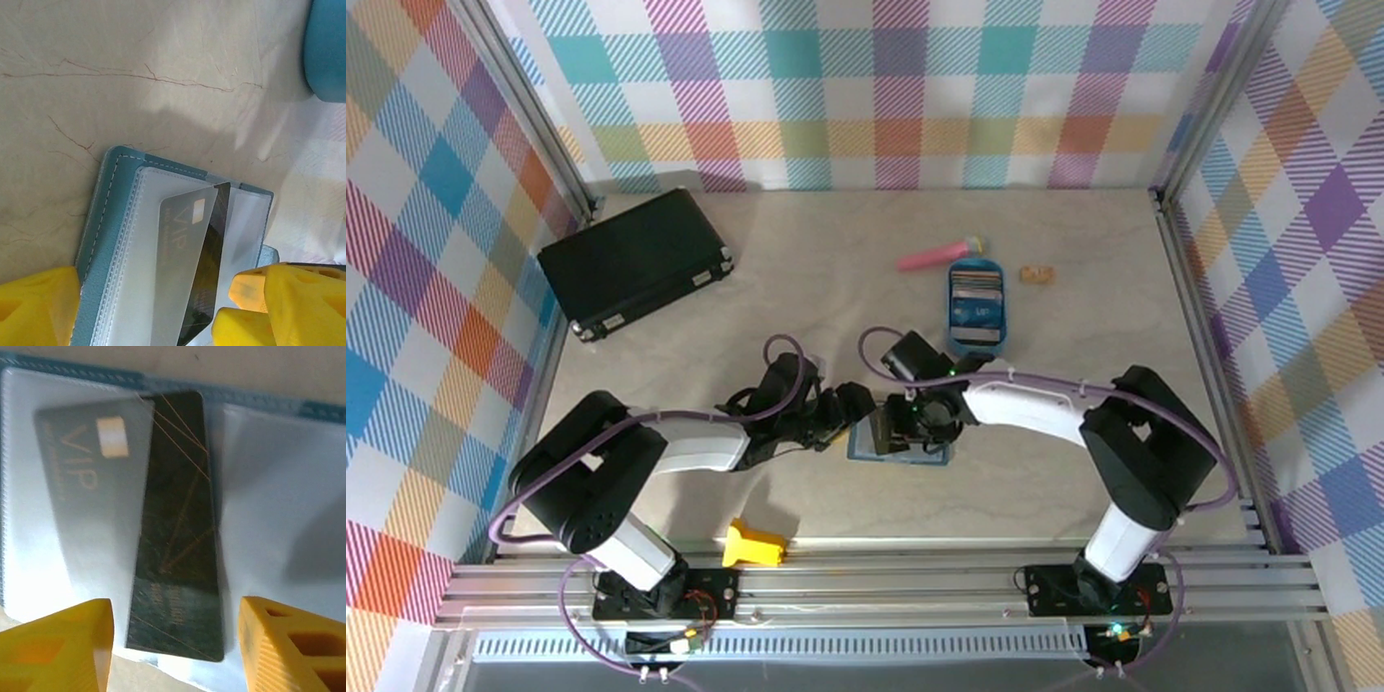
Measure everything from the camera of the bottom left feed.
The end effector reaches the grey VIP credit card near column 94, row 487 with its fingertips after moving 1.0 in left, 1.1 in up and 1.1 in forward.
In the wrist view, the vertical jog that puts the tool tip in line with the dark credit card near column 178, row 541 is 0.6 in up.
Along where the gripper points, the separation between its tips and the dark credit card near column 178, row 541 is 0.6 in.
